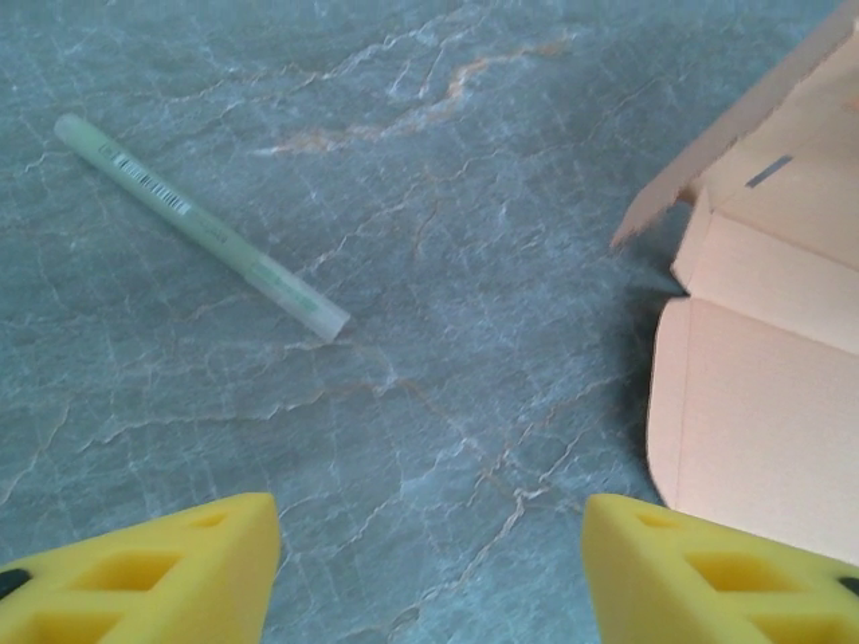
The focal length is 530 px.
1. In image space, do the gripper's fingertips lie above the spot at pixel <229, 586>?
yes
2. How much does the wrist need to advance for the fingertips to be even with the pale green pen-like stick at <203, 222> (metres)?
0.114
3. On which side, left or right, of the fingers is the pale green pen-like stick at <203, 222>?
left
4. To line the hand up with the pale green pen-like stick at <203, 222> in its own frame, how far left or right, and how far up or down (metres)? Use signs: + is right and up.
[-0.081, 0.023]
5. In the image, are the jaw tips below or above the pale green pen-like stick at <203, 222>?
below
